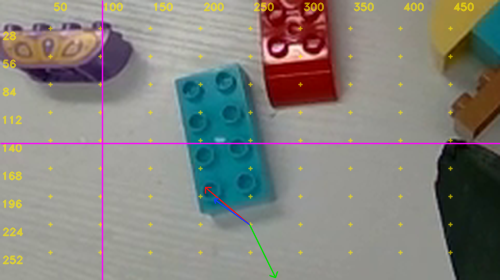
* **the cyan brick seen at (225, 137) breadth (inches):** 1.3
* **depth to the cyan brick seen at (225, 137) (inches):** 14.5
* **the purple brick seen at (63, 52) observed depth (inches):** 15.3
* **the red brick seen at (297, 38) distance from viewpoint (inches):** 14.7
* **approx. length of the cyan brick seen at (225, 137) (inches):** 2.5
